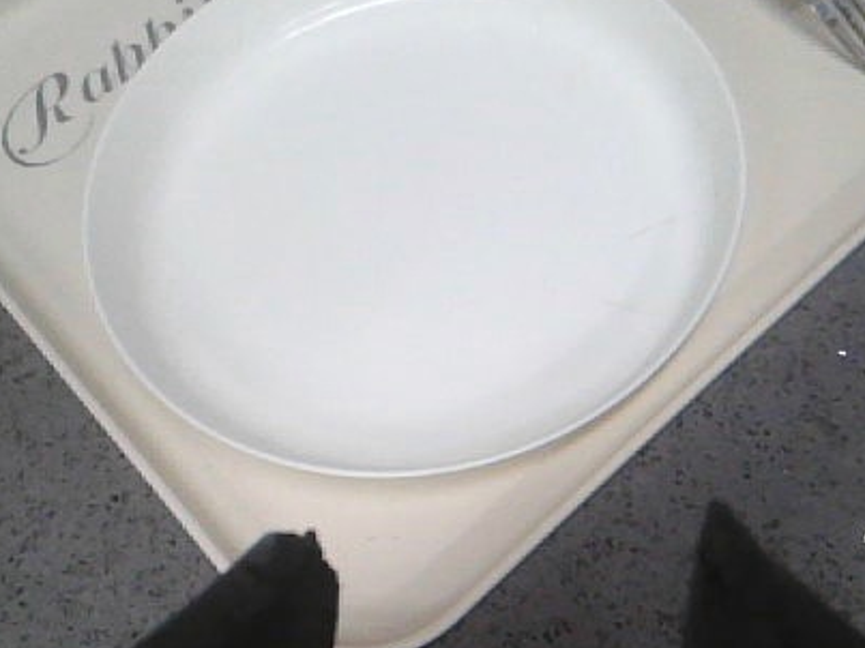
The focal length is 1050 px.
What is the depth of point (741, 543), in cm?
11.2
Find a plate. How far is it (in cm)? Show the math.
Pixel: (415, 200)
Opposite edges: (86, 201), (741, 201)
Apparent size = 741 − 86 = 655 px
Actual size ≈ 18.2 cm
Distance from the camera = focal length × actual size ÷ apparent size = 1050 × 18.2 ÷ 655 = 29.2 cm
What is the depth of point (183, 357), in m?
0.29
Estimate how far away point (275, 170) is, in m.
0.32
